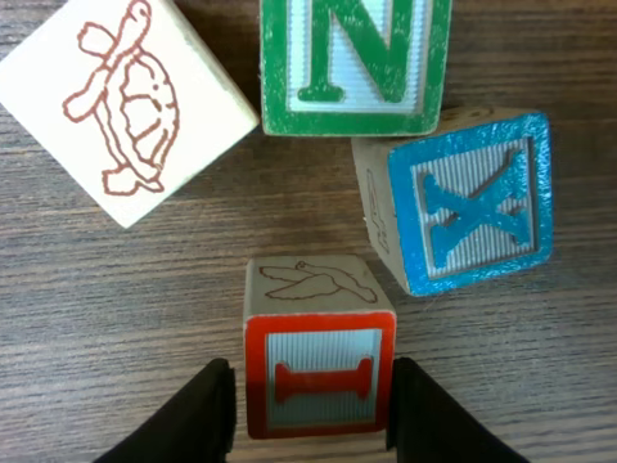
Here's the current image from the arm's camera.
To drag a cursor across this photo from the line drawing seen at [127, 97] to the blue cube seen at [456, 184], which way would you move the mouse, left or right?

right

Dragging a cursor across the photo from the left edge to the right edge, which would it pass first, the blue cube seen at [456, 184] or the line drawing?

the line drawing

